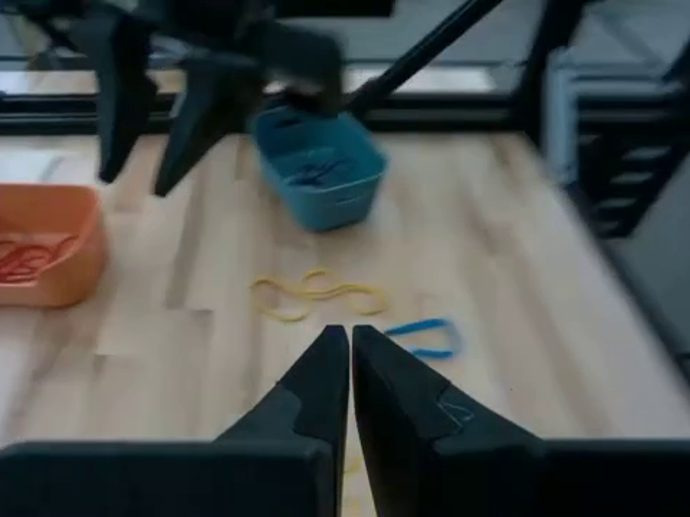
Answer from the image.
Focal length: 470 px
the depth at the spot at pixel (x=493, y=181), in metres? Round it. It's 0.54 metres away.
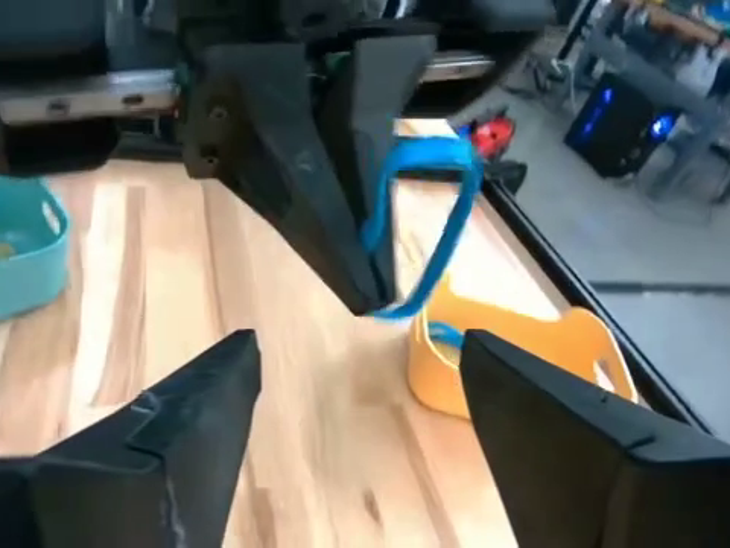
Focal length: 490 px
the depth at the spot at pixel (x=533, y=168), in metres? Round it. It's 2.98 metres away.
